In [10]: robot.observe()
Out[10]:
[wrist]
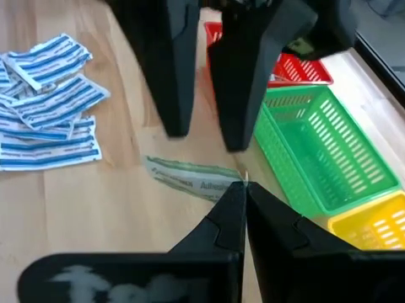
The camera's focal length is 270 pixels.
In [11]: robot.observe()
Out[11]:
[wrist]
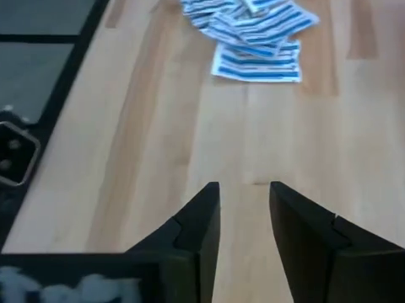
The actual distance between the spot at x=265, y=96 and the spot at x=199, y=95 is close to 6.5 centimeters.
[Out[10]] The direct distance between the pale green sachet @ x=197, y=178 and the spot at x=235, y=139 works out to 2.5 centimeters.
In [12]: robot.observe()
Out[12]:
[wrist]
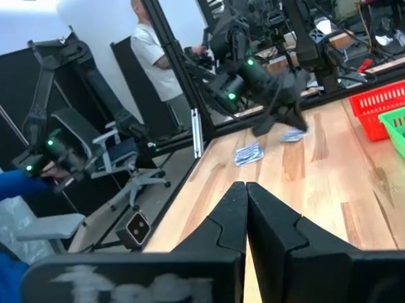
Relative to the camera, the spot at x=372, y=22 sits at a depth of 324.0 centimeters.
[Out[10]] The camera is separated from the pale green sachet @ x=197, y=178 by 11.9 centimeters.
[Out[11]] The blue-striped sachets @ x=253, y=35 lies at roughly 28.8 centimeters from the camera.
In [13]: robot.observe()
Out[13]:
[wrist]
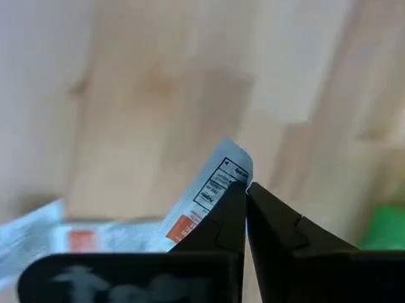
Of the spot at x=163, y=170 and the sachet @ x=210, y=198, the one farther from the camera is the spot at x=163, y=170.
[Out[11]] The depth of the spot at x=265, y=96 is 26.2 centimeters.
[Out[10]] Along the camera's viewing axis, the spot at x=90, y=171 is 27.1 centimeters out.
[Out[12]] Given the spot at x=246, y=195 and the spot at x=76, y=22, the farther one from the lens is the spot at x=76, y=22.
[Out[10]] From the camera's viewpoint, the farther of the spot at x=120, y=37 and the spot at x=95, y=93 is the spot at x=120, y=37.
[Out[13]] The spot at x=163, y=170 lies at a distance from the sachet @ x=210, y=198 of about 5.8 centimeters.
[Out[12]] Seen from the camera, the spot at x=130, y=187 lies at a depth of 314.8 centimeters.
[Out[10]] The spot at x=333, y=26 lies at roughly 14.8 centimeters from the camera.
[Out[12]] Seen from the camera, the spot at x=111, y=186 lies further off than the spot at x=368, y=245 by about 306.8 centimeters.
